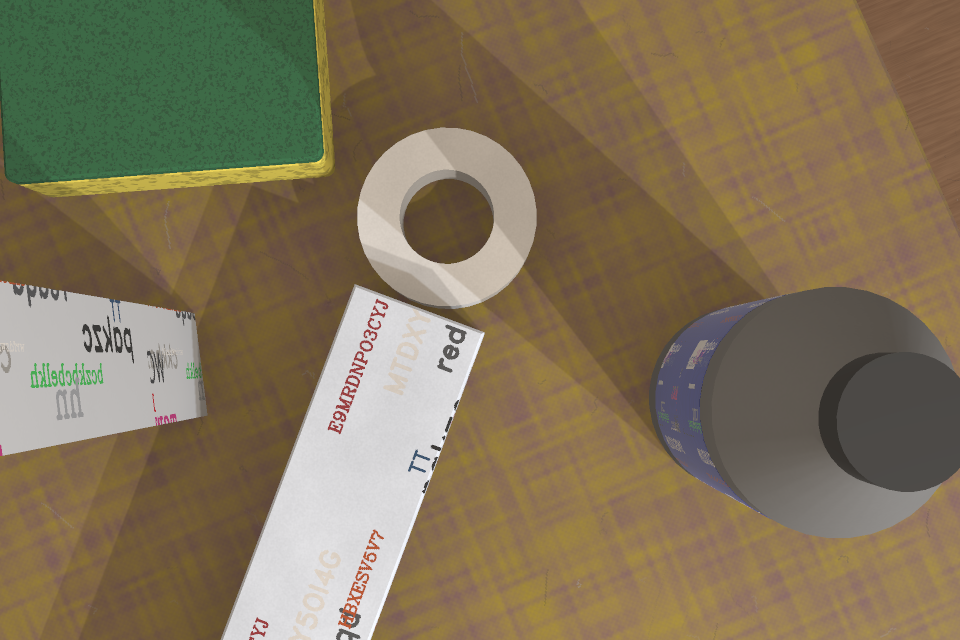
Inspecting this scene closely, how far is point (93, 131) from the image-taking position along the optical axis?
14.14 inches

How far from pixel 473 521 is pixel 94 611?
136 mm

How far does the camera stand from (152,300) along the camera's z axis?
1.287 feet

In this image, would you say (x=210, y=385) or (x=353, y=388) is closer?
(x=353, y=388)

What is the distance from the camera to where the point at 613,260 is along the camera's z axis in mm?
393

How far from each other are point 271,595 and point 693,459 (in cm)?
13.9

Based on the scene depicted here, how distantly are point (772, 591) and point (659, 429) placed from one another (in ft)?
0.235

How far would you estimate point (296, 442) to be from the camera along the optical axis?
1.157ft

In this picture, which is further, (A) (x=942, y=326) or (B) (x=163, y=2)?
(A) (x=942, y=326)

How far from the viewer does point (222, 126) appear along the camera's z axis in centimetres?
35.9

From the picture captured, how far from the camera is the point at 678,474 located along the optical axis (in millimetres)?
390

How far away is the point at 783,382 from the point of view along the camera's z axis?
0.266 m

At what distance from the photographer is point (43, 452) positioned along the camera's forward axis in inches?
15.37

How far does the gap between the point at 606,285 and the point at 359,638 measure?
5.75 inches

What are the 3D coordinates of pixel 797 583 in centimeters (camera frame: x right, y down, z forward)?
(11.1, 9.2, 38.8)

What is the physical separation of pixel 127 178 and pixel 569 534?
193 mm

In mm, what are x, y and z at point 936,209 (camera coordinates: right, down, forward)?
(162, -39, 393)

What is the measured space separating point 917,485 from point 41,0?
0.301 metres

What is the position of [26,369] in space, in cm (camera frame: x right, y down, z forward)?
(-9.8, 1.1, 24.1)

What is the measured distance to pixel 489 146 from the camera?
14.77 inches
